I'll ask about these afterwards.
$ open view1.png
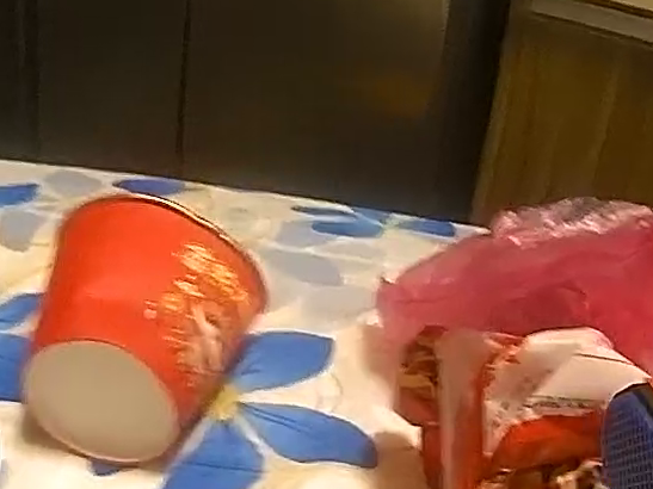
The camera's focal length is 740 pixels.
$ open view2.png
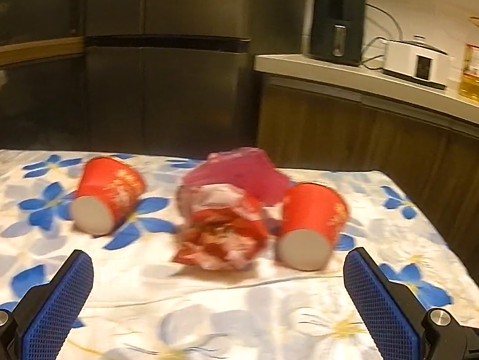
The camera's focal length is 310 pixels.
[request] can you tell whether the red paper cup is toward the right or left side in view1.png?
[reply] left
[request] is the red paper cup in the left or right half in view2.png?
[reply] right
